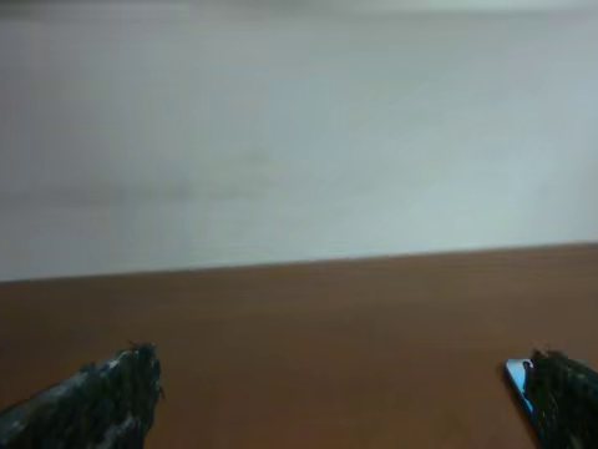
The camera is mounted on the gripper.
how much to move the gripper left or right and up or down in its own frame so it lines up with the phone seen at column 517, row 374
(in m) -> 0.162m to the right / 0.228m down.
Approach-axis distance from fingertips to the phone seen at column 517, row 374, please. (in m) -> ~0.215m.
